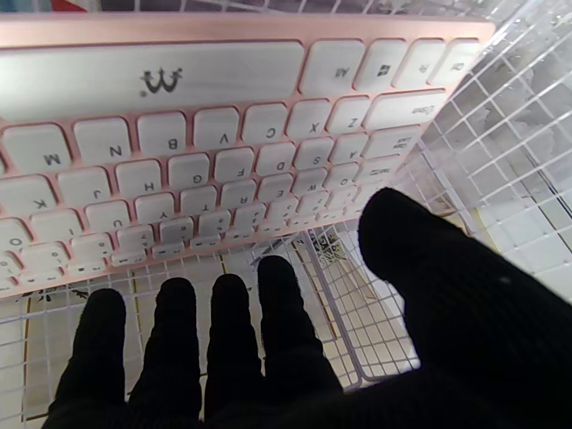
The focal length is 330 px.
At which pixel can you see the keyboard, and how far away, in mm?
(146, 160), 99 mm

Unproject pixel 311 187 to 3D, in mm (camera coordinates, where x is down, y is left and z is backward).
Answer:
(-12, -11, -151)

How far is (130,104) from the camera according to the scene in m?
0.083

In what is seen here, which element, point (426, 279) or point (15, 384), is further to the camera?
point (15, 384)

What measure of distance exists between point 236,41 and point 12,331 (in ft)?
1.306

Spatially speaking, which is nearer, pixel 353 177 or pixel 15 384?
pixel 353 177

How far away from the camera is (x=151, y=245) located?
0.137 m

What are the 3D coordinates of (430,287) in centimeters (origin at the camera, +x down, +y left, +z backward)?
(1.4, -2.8, -6.7)

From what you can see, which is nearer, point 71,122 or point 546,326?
point 546,326

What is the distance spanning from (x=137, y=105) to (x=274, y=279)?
0.273 ft

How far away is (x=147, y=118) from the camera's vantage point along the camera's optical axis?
0.088m

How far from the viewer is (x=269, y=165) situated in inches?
4.95

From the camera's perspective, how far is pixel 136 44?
0.245ft

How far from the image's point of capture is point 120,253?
5.30 inches

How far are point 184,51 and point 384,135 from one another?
0.303 feet

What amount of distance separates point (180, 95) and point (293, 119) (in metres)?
0.043

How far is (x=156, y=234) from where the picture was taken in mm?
134

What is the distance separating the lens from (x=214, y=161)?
0.367 feet
